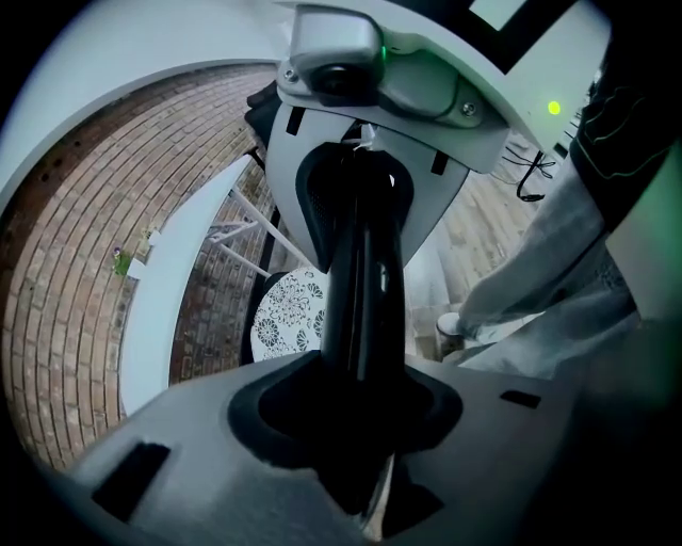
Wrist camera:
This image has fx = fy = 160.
Question: Looking at this photo, what's the depth of pixel x=447, y=239 in metres? Just the number.
Answer: 0.869

Question: how far away is pixel x=205, y=362 from pixel x=442, y=352
I need it in metres. Just the number.
Answer: 1.189

Question: distance from camera to pixel x=411, y=267 in metres? Just the number.
Answer: 0.859

Question: How far does the camera sit from pixel x=248, y=154 in metres? Just the number.
Answer: 0.883

Question: Estimate the camera's range to pixel x=205, y=362. I need it in metres. Just the number.
Answer: 0.614

Question: From the camera's point of view, which is nearer: pixel x=263, y=137 or pixel x=442, y=352?
Answer: pixel x=442, y=352

